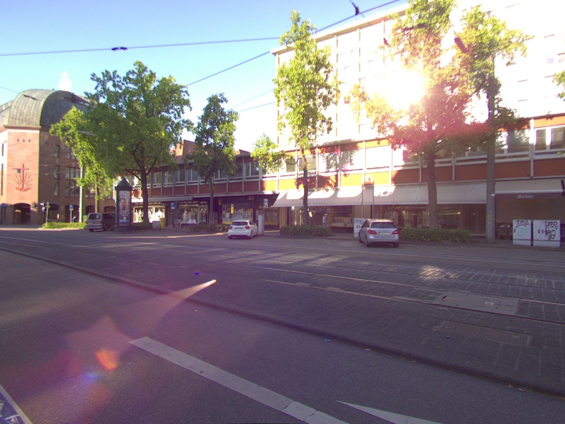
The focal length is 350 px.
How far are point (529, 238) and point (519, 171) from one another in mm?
5808

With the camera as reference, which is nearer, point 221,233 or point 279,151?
point 279,151

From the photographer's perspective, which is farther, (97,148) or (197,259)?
(97,148)

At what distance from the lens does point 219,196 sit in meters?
41.9

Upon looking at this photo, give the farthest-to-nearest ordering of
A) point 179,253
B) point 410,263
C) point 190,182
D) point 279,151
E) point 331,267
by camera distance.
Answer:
point 190,182 > point 279,151 > point 179,253 > point 410,263 > point 331,267

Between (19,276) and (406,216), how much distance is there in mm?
28360

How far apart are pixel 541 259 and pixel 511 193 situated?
9.15m

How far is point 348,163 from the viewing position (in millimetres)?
30936

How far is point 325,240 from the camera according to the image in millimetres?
23890

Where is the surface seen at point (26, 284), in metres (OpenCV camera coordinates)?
(-5.29, 1.46, 6.98)

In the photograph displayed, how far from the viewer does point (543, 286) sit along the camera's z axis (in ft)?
23.7

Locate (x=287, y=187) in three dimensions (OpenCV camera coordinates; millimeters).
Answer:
(502, -2345, 34492)

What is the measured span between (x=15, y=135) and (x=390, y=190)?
61.7 meters

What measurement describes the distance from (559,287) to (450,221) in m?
22.5

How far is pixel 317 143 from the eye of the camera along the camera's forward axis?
105 ft

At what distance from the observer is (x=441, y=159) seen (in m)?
26.7

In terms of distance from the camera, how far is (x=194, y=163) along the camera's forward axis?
117 feet

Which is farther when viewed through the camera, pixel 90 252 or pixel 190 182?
pixel 190 182

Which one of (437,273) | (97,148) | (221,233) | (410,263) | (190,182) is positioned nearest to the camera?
(437,273)

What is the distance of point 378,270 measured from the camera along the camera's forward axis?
29.5ft

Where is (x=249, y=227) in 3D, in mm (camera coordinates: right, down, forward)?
(-2472, 1129, 25806)

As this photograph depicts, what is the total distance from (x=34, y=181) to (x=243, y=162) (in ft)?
140

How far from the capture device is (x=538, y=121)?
23408mm
